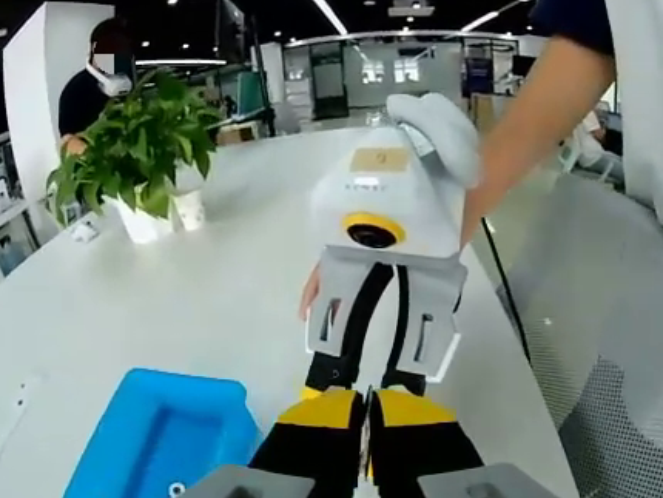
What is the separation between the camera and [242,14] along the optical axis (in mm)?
1527

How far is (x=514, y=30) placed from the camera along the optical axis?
425.3 centimetres

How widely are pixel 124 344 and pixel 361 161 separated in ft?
1.244

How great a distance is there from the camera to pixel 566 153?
187.9 centimetres

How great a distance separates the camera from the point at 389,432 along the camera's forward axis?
0.268 feet

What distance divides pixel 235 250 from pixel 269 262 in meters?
0.087

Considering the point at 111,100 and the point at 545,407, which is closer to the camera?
the point at 545,407

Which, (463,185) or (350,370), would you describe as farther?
(350,370)

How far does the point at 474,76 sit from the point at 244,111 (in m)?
4.830

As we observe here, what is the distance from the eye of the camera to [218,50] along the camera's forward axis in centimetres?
128.2

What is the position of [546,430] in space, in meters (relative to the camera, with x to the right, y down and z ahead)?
(0.163, 0.144, 0.184)

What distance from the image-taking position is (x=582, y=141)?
1.690 meters

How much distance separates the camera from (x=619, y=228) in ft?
0.676

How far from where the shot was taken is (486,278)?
14.82 inches

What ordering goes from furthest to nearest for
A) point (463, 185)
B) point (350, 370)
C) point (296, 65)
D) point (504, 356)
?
point (296, 65)
point (504, 356)
point (350, 370)
point (463, 185)

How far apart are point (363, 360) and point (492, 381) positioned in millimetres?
122

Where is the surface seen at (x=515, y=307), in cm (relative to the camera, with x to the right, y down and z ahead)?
(20.3, 6.6, 31.7)
